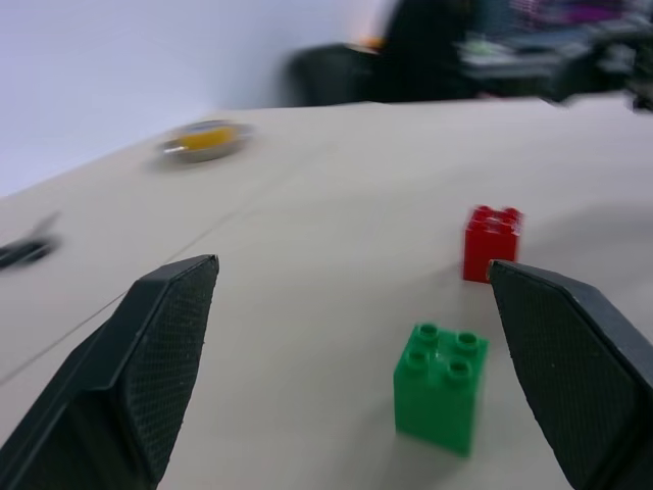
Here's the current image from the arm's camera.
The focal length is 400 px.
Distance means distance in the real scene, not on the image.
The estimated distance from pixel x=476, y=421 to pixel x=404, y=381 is 46mm.
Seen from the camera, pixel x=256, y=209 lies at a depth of 432mm.
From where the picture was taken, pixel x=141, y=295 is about 72mm away.
